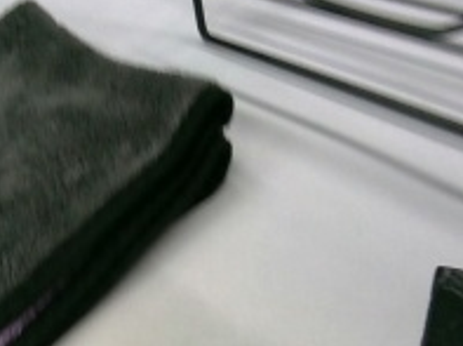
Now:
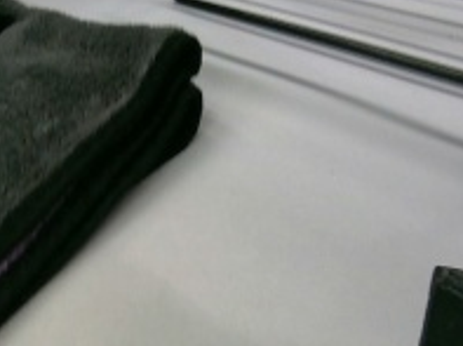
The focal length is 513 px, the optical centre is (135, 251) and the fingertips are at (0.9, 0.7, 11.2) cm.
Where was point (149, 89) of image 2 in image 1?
[180, 143]
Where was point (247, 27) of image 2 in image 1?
[277, 72]
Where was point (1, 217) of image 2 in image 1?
[30, 267]
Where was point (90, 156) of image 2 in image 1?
[120, 207]
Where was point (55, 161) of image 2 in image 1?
[85, 210]
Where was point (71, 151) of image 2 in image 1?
[101, 202]
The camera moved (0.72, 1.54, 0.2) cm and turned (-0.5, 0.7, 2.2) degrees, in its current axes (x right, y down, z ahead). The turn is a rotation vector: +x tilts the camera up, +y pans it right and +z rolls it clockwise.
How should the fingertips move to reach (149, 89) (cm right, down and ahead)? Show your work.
In image 1: (180, 143)
Lens distortion: small
With the camera's turn undone = (180, 143) rotated by (0.5, -0.7, -2.2) degrees = (170, 137)
Disparity in y = 137 - 89 = 48 px
Pixels from centre = 137 - 251 = -114 px
Depth = (focal length * move down - pixels from centre * move ahead) / disparity = (513 * 1.54 - (-114) * 0.2) / 48 = (790.02 - (-22.8)) / 48 = 812.82 / 48 = 16.9 cm
Right of the camera = (x - centre x) * depth / focal length = (149 - 135) * 16.9 / 513 = 0.5 cm
Down from the camera = (y - centre y) * depth / focal length = (89 - 251) * 16.9 / 513 = -5.3 cm
Offset = (right, down, depth) - fingertips = (0.5, -5.3, 16.9) - (0.9, 0.7, 11.2) = (-0.4, -6.0, 5.7) cm
If I closed now, would that point be between the fingertips? no
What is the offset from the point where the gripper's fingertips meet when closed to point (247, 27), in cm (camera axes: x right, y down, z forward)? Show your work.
In image 1: (277, 72)
Lens distortion: small
With the camera's turn undone = (277, 72) rotated by (0.5, -0.7, -2.2) degrees = (264, 62)
Disparity in y = 62 - 27 = 35 px
Pixels from centre = 62 - 251 = -189 px
Depth = (focal length * move down - pixels from centre * move ahead) / disparity = (513 * 1.54 - (-189) * 0.2) / 35 = (790.02 - (-37.8)) / 35 = 827.82 / 35 = 23.7 cm
Right of the camera = (x - centre x) * depth / focal length = (247 - 135) * 23.7 / 513 = 5.2 cm
Down from the camera = (y - centre y) * depth / focal length = (27 - 251) * 23.7 / 513 = -10.3 cm
Offset = (right, down, depth) - fingertips = (5.2, -10.3, 23.7) - (0.9, 0.7, 11.2) = (4.3, -11.0, 12.5) cm
If I closed now, would that point be between the fingertips? no
